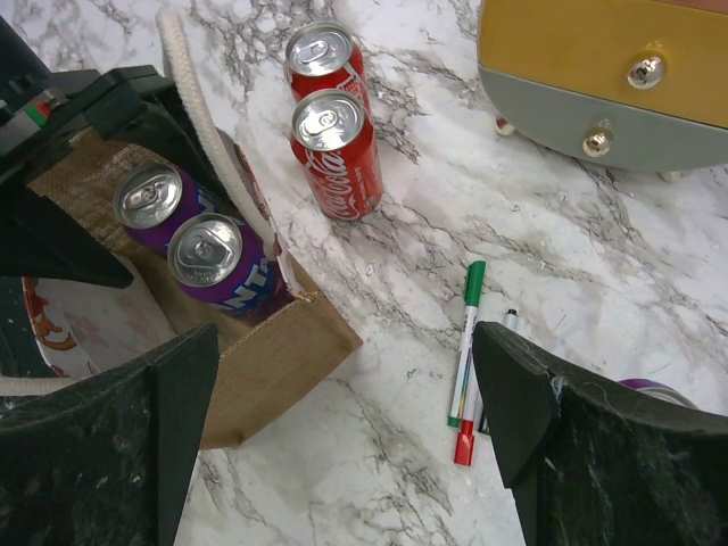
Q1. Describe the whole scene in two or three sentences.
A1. A marble-patterned surface holds a bag with rope handles and purple cans inside, next to two red Coca-Cola cans. A few markers lie on the surface, and a yellow and grey piece with shiny round knobs stands at the top right. Black gripper parts reach in from the left and bottom edges, and another can is partly hidden at the lower right.

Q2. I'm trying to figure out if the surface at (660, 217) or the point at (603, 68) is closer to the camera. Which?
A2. point at (603, 68)

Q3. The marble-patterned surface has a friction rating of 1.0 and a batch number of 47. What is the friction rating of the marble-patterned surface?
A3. The friction rating of the marble-patterned surface is 1.0.

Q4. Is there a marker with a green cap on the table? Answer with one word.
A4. Yes

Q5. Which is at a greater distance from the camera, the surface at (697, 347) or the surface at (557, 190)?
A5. surface at (557, 190)

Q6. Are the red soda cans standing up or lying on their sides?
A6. Standing upright

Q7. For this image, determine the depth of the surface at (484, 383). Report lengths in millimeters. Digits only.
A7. 137

